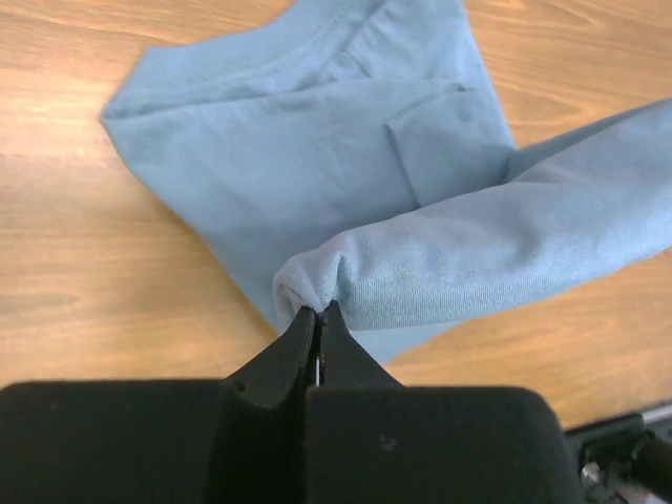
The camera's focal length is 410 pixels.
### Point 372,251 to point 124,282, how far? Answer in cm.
17 cm.

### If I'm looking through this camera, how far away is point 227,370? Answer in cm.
28 cm.

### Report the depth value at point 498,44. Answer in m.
0.32 m.

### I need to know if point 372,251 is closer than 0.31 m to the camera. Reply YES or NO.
YES.

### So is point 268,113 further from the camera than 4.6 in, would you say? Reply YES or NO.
YES.

